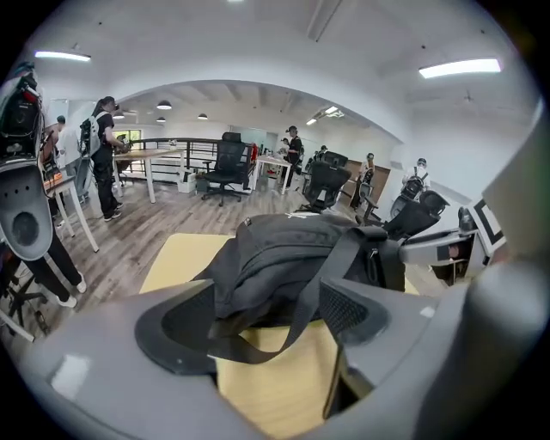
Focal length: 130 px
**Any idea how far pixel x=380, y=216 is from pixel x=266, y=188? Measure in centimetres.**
Approximately 339 centimeters

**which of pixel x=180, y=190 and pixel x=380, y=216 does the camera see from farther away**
Pixel x=380, y=216

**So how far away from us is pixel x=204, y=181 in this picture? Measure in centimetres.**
Approximately 237 centimeters

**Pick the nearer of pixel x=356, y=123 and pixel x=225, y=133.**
Pixel x=225, y=133

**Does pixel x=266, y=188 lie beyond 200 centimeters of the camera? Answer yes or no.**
Yes

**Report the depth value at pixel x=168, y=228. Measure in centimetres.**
Approximately 135 centimeters

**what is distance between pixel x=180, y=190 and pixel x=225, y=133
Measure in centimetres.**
Approximately 140 centimeters

